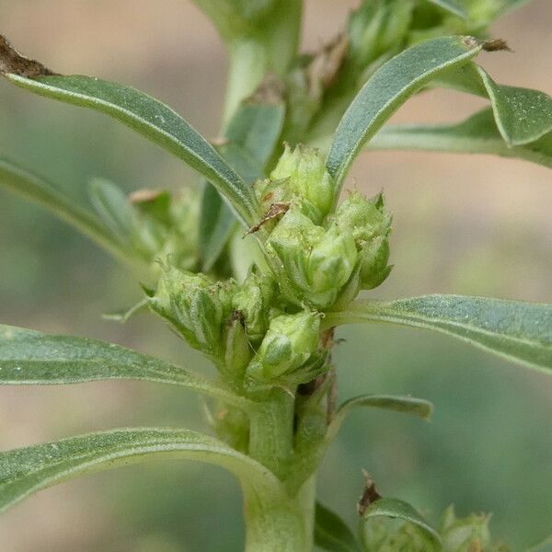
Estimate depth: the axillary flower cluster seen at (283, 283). 5.5 cm
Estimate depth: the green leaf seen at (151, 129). 5.6 cm
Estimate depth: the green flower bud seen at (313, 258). 5.4 cm
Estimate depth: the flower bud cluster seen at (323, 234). 5.5 cm
